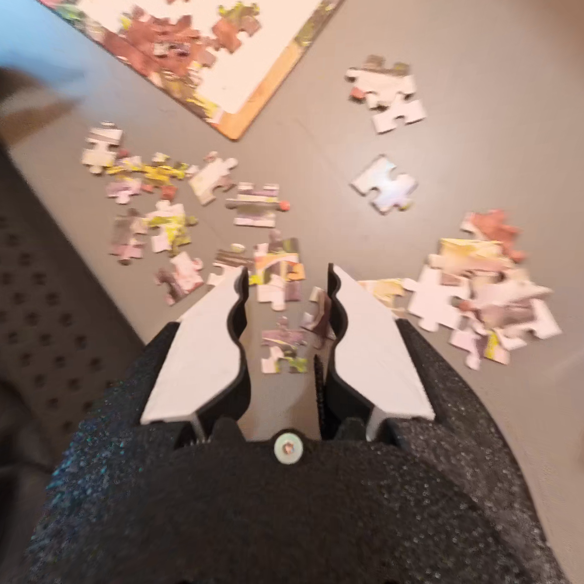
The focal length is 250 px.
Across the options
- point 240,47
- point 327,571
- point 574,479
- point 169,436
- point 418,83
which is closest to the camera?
point 327,571

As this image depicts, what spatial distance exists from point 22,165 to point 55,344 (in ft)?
0.582

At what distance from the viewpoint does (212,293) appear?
10.7 centimetres

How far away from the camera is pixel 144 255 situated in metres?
0.204

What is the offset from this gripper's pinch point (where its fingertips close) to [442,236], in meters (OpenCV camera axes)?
(0.104, -0.023, 0.016)

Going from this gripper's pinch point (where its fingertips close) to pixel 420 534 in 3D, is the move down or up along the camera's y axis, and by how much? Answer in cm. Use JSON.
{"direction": "down", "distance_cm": 5.5}

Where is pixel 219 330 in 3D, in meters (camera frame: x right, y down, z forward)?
(-0.026, 0.014, 0.087)

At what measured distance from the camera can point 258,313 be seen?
0.609ft

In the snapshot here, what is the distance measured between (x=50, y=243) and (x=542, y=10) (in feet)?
1.317

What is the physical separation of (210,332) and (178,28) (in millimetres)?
278

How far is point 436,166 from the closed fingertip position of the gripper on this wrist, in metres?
0.127

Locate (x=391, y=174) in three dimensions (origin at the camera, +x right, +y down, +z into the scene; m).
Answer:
(0.071, -0.085, 0.176)

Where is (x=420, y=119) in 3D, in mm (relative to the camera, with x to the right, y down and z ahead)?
(92, -123, 176)

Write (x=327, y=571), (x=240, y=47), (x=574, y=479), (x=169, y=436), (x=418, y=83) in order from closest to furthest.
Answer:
1. (x=327, y=571)
2. (x=169, y=436)
3. (x=574, y=479)
4. (x=418, y=83)
5. (x=240, y=47)

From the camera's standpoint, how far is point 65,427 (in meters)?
0.182

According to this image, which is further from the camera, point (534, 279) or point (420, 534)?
point (534, 279)

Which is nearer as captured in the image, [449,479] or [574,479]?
[449,479]

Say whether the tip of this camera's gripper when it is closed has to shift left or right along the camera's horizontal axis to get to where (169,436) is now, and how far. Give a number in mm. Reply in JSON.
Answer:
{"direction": "left", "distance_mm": 28}

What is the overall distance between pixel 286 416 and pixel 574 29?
1.072ft

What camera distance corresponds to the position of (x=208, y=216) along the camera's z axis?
198 mm

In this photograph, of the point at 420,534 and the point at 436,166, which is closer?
the point at 420,534

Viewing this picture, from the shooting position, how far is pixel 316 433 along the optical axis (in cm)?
17.2

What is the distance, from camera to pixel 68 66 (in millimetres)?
228

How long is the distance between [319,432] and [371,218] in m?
0.156

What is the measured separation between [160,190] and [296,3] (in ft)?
0.603

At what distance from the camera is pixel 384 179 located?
0.578ft

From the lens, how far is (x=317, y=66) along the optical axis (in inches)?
7.49
